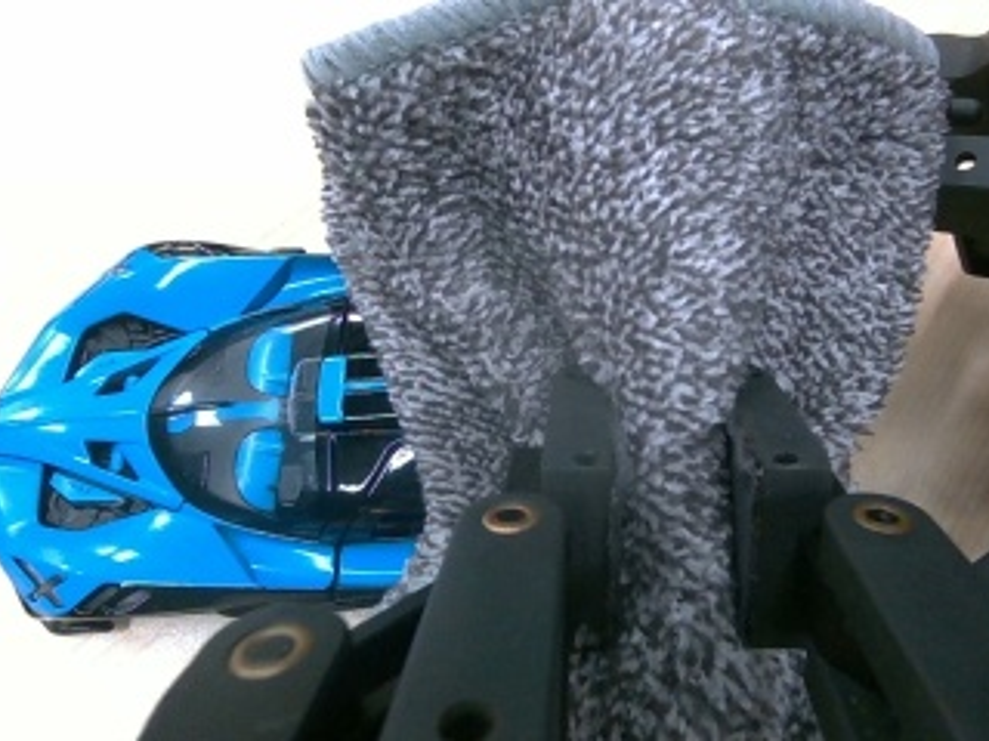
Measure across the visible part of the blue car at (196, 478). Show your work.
True span ≈ 6.6 cm
Edge pixels: (175, 241), (209, 610)
Span in pixels = √((209 - 175)² + (610 - 241)²) = 371 px
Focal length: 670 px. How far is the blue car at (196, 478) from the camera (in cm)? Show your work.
Distance from the camera = focal length · true span / span in pixels = 670 · 6.6 / 371 = 11.9 cm
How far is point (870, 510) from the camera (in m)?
0.07
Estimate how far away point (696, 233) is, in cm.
8.4
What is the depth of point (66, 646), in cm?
11.8
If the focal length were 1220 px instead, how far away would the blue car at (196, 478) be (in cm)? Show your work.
Distance from the camera = focal length · true span / span in pixels = 1220 · 6.6 / 371 = 21.7 cm
